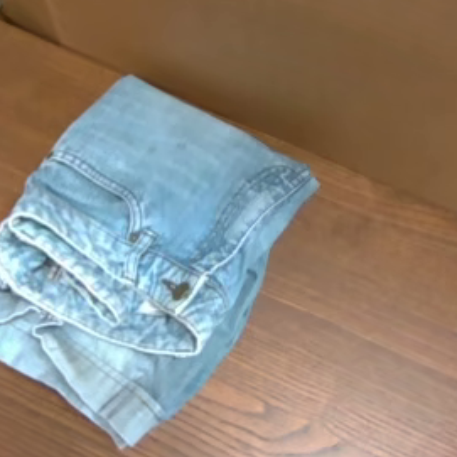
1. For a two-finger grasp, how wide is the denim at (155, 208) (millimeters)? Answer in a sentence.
Measured across, the denim at (155, 208) comes to 213 mm.
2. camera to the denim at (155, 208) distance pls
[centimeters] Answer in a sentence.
Along the camera's viewing axis, the denim at (155, 208) is 48.1 cm out.
